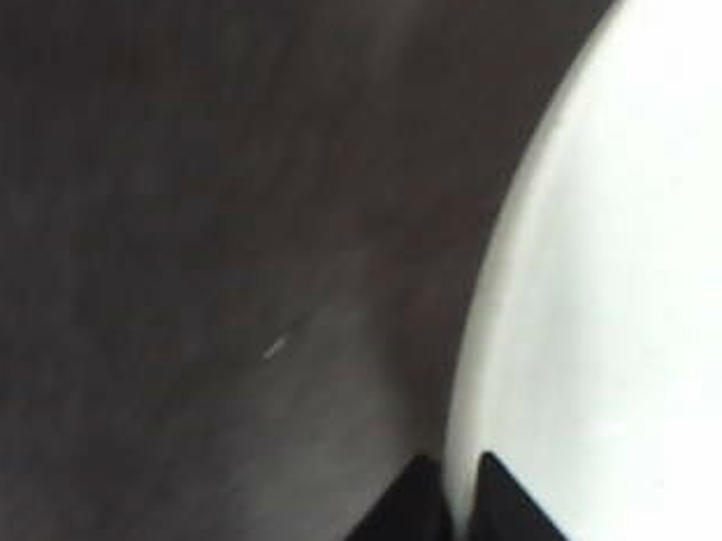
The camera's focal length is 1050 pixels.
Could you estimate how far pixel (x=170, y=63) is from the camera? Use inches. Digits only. 6.8
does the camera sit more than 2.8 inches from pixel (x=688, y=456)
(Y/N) Y.
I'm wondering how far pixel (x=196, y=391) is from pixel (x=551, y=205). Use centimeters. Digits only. 7.9
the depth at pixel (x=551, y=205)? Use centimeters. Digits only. 11.9
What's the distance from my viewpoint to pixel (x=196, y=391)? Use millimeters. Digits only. 176
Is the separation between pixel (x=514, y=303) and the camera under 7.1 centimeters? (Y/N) N.
